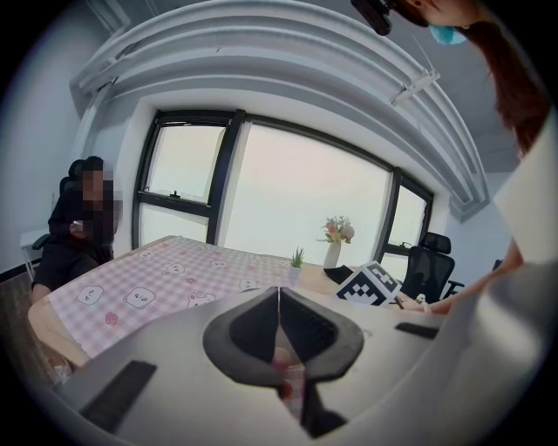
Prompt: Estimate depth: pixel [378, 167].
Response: 1.157 m from the camera.

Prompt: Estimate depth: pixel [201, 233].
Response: 1.076 m from the camera.

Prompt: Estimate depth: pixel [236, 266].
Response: 0.572 m from the camera.

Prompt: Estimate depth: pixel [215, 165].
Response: 0.968 m from the camera.

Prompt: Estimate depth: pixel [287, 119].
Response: 0.954 m from the camera.

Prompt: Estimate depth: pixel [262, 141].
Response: 1.045 m from the camera.

